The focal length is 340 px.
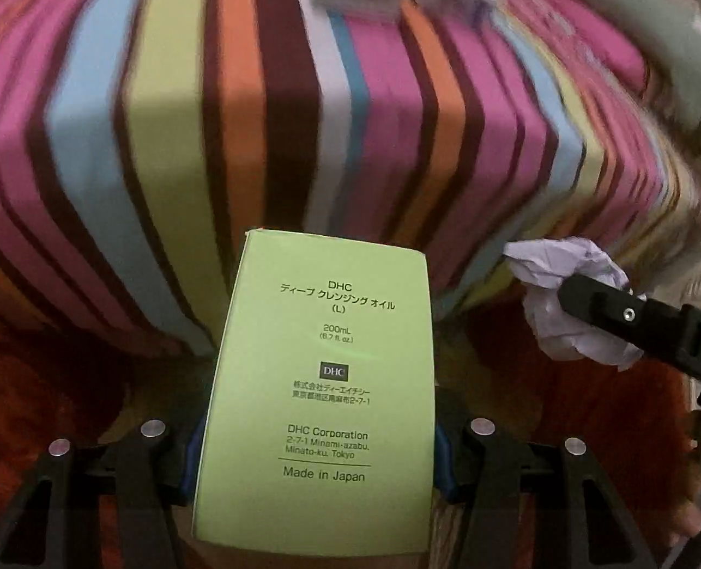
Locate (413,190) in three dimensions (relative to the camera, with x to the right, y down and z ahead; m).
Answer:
(0.035, -0.052, 0.178)

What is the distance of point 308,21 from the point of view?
4.86 inches

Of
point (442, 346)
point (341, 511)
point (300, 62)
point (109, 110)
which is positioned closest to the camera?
point (341, 511)

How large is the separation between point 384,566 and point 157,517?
64.1cm

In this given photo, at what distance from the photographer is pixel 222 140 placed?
0.404ft

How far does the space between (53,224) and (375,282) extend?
0.17m

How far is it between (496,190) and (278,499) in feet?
0.66

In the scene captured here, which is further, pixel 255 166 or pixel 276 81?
pixel 255 166

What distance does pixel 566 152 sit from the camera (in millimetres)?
181

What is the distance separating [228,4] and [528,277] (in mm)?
199

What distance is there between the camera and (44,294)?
0.545 feet

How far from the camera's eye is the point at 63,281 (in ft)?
0.53

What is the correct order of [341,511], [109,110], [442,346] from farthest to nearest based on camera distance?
[442,346] → [109,110] → [341,511]

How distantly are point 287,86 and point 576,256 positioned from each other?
14.9 cm

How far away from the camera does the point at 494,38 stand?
17.0 centimetres

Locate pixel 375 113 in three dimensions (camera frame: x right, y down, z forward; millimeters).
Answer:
(12, -76, 135)

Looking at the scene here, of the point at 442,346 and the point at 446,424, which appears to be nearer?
the point at 446,424

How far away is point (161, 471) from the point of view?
0.06m

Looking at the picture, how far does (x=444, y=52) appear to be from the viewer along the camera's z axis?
0.15 metres

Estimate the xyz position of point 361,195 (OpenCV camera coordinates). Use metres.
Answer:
(0.006, -0.047, 0.174)

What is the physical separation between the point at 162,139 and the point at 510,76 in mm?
199

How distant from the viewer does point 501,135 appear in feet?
0.52

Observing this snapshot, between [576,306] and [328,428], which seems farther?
[576,306]
